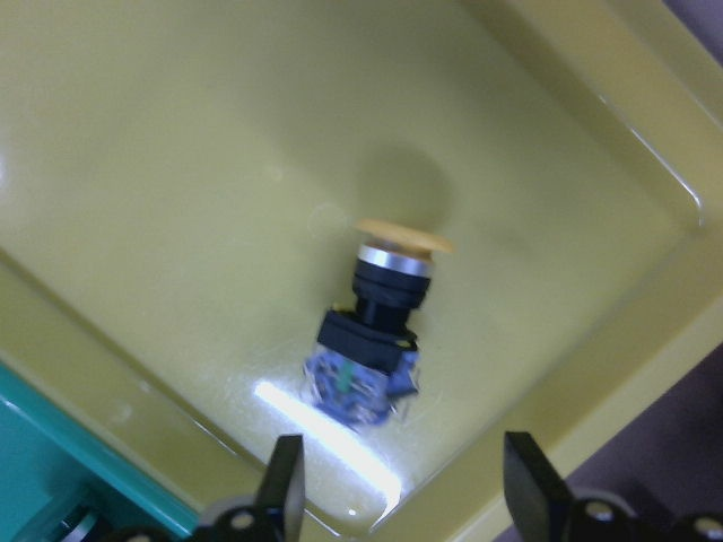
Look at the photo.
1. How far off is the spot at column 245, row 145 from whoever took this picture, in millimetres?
Relative to the camera, the spot at column 245, row 145 sits at a depth of 212 mm.
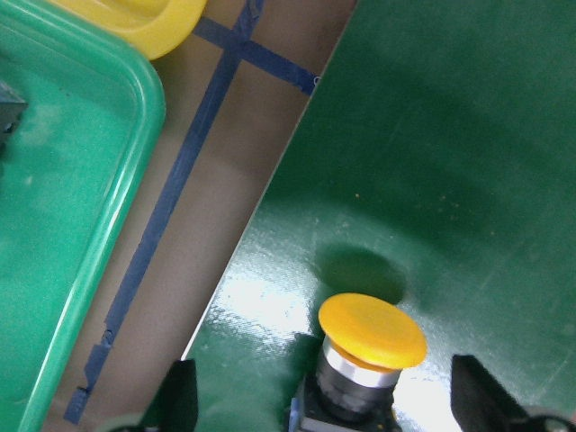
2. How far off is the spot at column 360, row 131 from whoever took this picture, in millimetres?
Relative to the camera, the spot at column 360, row 131 sits at a depth of 147 mm.
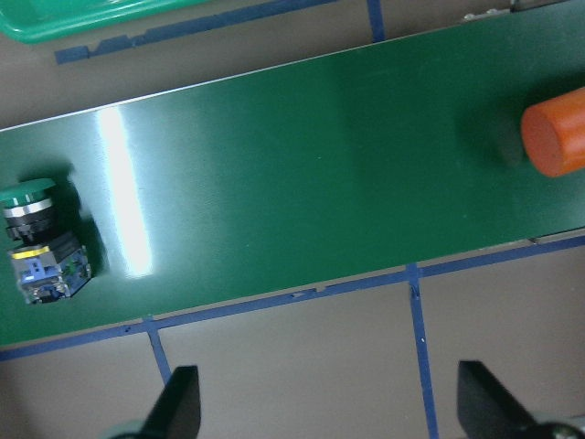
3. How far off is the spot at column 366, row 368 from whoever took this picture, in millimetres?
Relative to the camera, the spot at column 366, row 368 sits at a depth of 408 mm.
